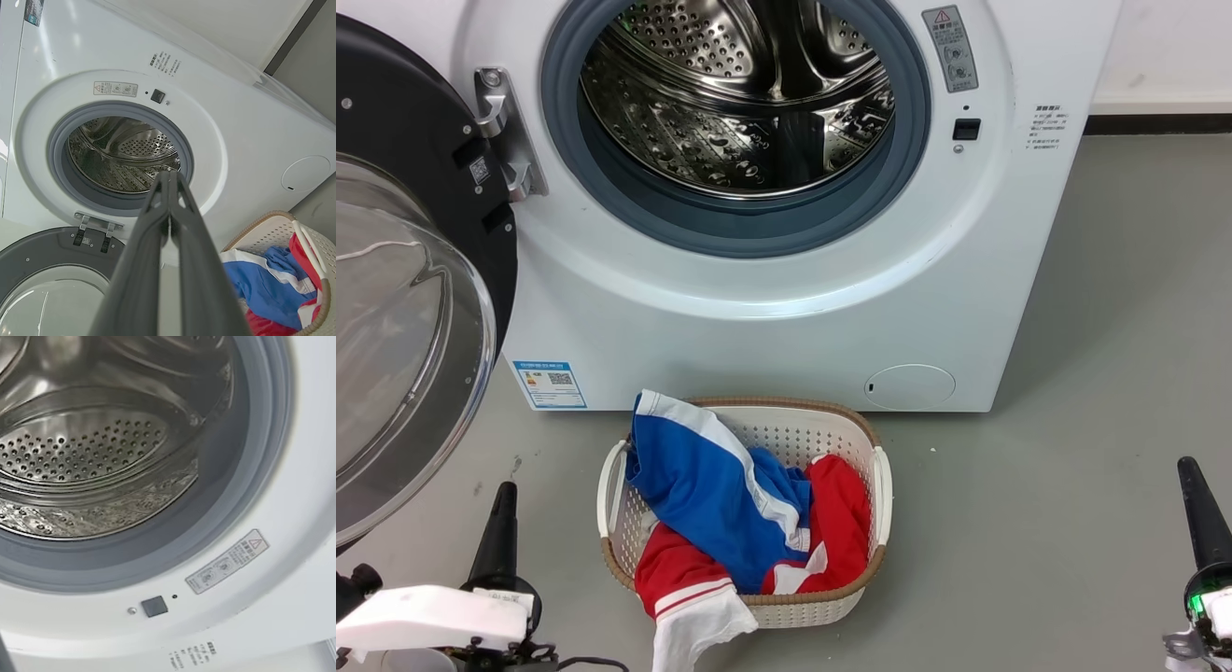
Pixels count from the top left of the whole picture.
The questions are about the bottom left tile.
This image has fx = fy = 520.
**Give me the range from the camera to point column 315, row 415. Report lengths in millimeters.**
Around 494 millimeters.

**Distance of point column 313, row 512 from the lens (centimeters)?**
Around 53.9 centimeters.

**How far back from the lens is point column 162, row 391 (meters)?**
The depth is 0.883 meters.

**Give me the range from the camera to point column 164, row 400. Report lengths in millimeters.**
Depth: 893 millimeters.

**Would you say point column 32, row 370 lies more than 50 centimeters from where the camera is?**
Yes.

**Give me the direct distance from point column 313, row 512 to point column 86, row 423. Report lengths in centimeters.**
Best guess: 44.9 centimeters.

